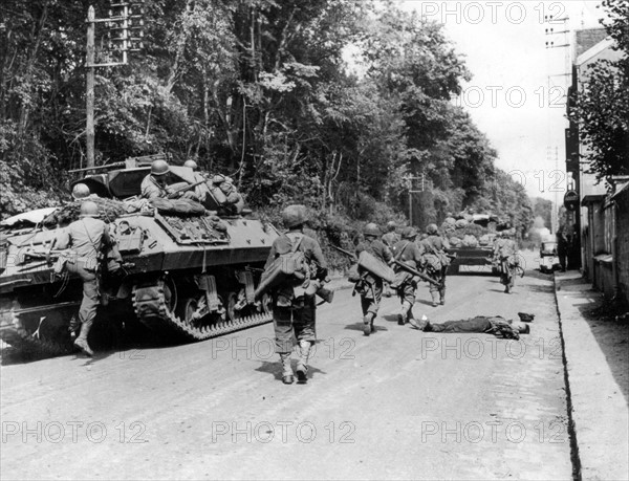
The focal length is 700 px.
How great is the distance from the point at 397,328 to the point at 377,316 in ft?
5.14

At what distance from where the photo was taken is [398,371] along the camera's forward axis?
7719mm

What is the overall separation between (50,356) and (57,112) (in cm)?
982

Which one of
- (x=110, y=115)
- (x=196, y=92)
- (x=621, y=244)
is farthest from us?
(x=196, y=92)

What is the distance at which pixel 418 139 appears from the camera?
38.3m

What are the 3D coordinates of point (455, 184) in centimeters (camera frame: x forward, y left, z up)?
(5544, -1121, 442)

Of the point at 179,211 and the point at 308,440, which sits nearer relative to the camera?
the point at 308,440

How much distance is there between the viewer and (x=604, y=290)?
1489 cm

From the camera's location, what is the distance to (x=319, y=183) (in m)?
26.3

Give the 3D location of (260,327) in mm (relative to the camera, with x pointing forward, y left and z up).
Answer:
(11820, 915, -1475)

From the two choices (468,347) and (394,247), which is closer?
(468,347)

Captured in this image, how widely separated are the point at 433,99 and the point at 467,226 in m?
11.7

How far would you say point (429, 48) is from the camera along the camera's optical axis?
1364 inches

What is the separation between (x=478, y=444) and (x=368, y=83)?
2609 cm

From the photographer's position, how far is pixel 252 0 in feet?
70.9

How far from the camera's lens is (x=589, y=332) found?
10031 mm

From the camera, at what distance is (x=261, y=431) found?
539 centimetres

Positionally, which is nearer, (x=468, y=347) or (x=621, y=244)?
(x=468, y=347)

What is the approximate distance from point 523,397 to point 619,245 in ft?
22.0

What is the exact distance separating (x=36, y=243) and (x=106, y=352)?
1729mm

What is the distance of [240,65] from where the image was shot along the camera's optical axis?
24.3m

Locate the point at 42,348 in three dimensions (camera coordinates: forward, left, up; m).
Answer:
(9.40, 3.67, -1.46)

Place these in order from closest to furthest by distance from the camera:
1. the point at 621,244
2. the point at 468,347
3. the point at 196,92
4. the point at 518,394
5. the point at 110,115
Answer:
the point at 518,394 < the point at 468,347 < the point at 621,244 < the point at 110,115 < the point at 196,92
